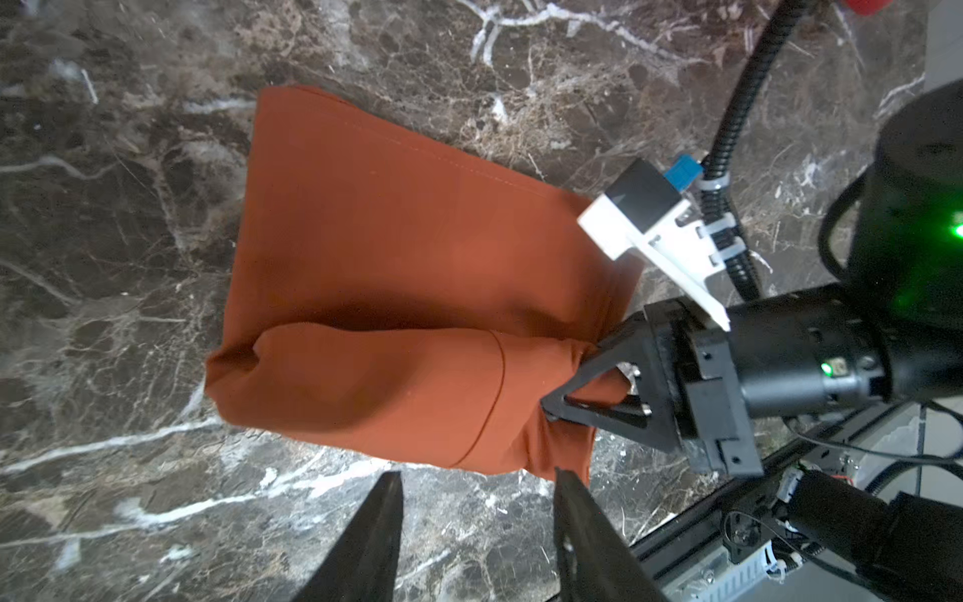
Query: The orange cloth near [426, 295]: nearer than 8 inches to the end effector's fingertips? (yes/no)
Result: Yes.
